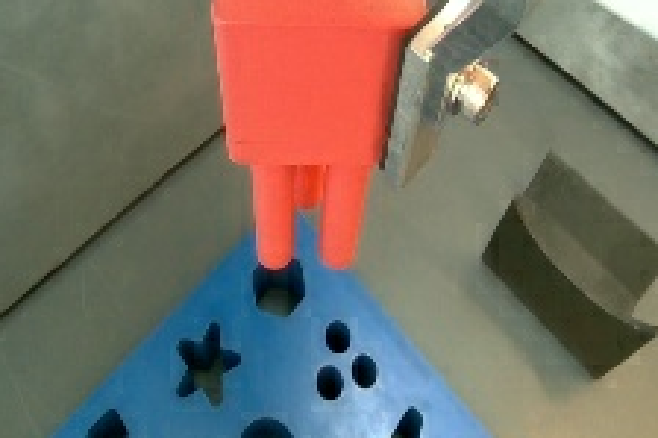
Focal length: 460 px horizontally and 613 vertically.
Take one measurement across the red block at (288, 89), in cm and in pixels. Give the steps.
Actual span ≈ 4.8 cm
Opposite edges: (221, 97), (390, 79)
Apparent span = √((390 − 221)² + (97 − 79)²) = 170 px
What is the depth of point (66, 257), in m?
0.408
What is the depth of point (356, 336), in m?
0.342
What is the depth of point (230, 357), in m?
0.340
